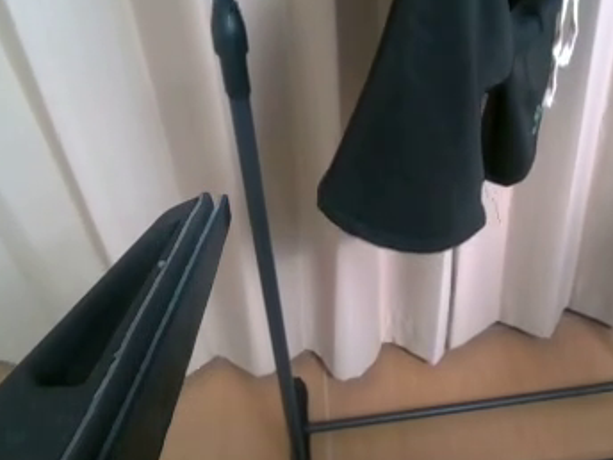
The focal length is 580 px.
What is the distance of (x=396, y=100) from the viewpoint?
0.450m

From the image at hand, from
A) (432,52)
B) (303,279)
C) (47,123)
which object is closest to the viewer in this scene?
(432,52)

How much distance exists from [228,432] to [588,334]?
0.803 m

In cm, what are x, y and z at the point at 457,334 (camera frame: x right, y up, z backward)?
(31.2, -21.5, -117.7)

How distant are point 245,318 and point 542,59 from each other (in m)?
0.751

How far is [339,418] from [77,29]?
0.799m

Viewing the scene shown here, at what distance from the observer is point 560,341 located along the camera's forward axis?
4.044 ft

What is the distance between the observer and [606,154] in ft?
3.295

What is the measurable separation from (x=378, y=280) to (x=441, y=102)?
0.689 meters

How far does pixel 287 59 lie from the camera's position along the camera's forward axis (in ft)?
2.835

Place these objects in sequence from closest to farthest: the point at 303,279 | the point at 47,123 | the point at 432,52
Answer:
the point at 432,52 → the point at 47,123 → the point at 303,279

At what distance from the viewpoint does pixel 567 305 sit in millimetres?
1242

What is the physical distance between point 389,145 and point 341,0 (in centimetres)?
37.9

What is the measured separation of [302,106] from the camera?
34.93 inches

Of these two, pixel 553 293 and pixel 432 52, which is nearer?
pixel 432 52

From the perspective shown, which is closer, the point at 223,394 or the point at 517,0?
the point at 517,0

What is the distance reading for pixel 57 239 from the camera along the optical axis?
1.078 metres

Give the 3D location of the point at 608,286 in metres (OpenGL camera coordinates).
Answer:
(0.641, -0.119, -1.162)

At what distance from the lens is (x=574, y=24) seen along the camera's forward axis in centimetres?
54.8

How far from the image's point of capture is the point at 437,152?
1.560 ft

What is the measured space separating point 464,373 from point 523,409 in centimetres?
14.0

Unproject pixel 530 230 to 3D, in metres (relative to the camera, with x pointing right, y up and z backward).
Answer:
(0.425, -0.001, -1.065)
